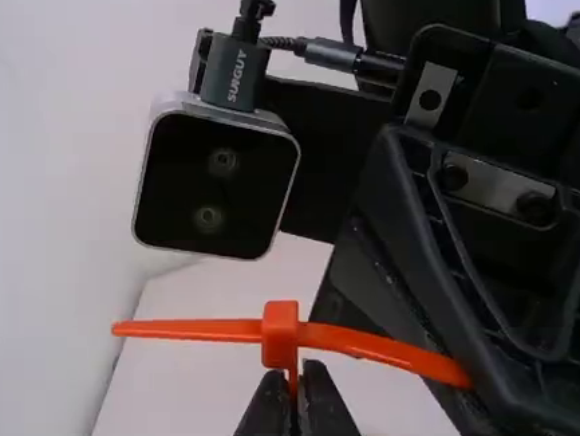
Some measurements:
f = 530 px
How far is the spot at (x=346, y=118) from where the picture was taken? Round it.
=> I'd say 16 cm.
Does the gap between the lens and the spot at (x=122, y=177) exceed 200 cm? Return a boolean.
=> False
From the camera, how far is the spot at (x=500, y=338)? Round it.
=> It's about 8 cm away.
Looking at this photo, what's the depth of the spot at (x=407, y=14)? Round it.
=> Roughly 21 cm.
